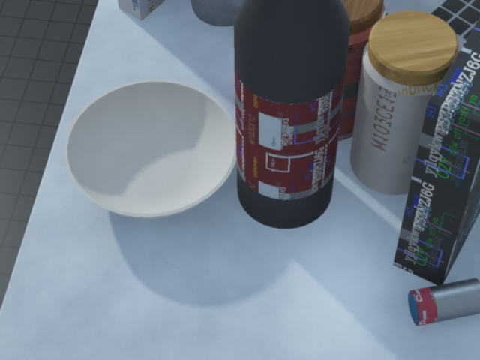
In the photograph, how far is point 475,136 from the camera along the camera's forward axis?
0.614 metres

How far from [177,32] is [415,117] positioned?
27.9cm

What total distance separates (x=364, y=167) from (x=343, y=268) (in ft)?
0.270

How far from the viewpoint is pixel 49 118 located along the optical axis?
6.648 feet

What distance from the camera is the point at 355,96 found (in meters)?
0.791

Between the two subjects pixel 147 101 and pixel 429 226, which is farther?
pixel 147 101

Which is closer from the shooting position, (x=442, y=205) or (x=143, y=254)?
(x=442, y=205)

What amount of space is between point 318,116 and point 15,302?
266 millimetres

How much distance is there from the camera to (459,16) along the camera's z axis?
2.971 ft

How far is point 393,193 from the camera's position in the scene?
31.40 inches

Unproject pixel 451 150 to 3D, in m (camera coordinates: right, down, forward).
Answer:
(0.133, -0.019, 0.636)

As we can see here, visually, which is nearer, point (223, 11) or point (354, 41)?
point (354, 41)

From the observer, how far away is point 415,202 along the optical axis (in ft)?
2.279

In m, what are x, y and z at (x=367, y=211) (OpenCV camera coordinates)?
(0.100, 0.025, 0.798)

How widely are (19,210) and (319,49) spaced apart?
1.349 m

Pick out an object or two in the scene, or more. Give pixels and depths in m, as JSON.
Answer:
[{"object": "battery", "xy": [445, 301], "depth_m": 0.721}]

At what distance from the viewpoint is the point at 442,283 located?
0.753m

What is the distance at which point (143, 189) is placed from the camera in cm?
80.7
